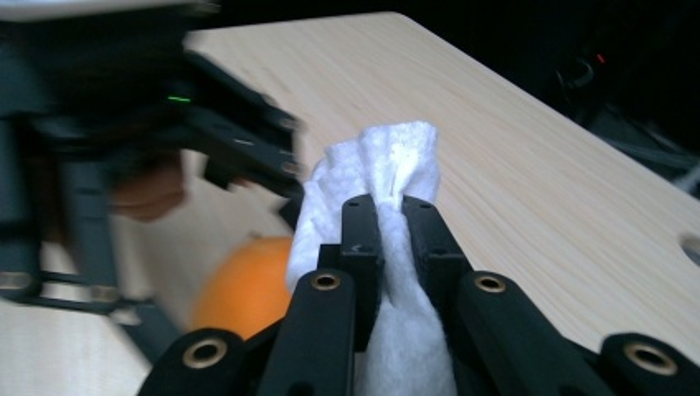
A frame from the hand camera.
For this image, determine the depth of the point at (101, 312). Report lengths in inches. ~4.3 in
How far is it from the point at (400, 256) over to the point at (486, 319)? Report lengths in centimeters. ~3.0 cm
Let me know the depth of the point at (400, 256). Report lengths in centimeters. ~8.4 cm
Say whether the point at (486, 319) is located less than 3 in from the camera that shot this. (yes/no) Yes
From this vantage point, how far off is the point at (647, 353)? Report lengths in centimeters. ~5.2 cm
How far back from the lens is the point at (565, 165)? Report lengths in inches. ~15.4 in
